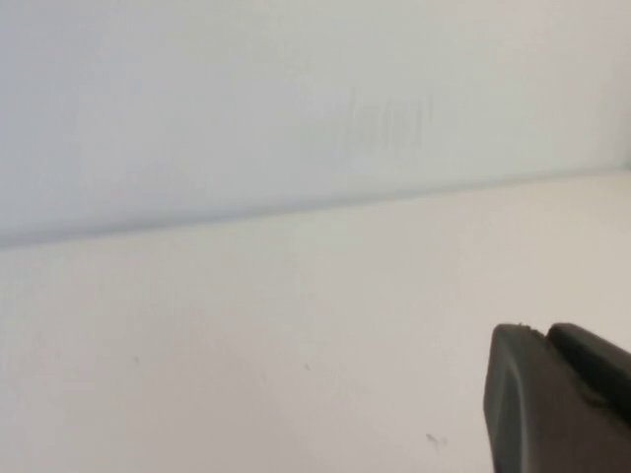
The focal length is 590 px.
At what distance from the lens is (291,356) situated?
514 mm

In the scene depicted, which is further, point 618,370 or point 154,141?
point 154,141

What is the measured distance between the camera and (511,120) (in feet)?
2.446

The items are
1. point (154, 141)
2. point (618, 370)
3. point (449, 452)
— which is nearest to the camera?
point (618, 370)

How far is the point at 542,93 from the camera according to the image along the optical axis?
737 millimetres

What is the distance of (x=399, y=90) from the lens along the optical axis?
666 millimetres

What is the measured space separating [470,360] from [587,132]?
1.451ft

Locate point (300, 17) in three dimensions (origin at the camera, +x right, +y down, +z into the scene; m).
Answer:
(-0.011, -0.220, 0.579)

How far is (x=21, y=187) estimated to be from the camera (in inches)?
23.68

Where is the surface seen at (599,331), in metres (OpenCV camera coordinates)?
(0.261, 0.079, 0.544)

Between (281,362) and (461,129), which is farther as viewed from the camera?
(461,129)

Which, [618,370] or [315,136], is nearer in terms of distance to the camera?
[618,370]

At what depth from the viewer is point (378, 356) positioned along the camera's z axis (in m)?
0.514

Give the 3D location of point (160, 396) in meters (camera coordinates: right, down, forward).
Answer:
(-0.121, 0.121, 0.476)

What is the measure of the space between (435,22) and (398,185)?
0.641 ft

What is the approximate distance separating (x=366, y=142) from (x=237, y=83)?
170 mm

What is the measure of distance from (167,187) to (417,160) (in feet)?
0.988

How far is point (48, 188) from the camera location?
61.0cm

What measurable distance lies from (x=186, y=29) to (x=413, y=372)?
37.1 cm

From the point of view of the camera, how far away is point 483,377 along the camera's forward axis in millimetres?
495

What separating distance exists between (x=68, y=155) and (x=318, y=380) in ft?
1.101

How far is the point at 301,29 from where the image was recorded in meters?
0.587

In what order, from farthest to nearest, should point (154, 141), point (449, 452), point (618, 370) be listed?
point (154, 141)
point (449, 452)
point (618, 370)
